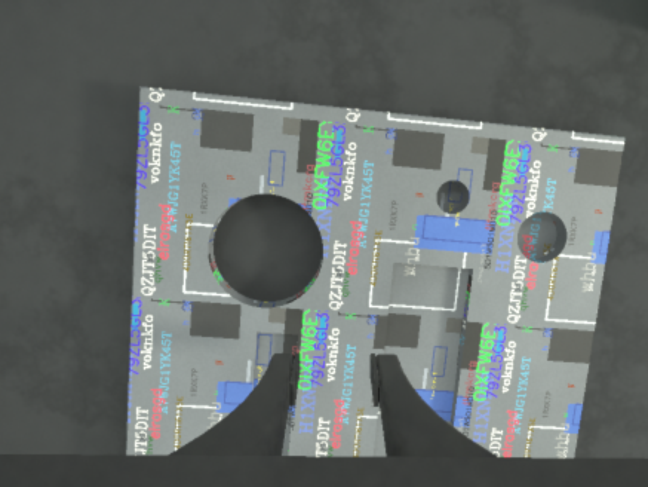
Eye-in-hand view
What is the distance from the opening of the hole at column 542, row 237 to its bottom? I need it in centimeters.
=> 0.8
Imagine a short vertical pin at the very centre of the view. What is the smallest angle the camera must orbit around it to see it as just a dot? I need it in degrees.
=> 6
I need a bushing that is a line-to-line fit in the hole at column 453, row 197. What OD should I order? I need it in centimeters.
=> 1.1
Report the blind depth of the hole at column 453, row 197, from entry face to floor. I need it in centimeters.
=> 0.9
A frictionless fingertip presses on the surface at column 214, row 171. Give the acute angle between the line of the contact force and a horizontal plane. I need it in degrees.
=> 90
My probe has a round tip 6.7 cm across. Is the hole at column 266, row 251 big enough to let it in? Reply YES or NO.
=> NO
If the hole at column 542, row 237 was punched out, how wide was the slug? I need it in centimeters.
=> 1.7
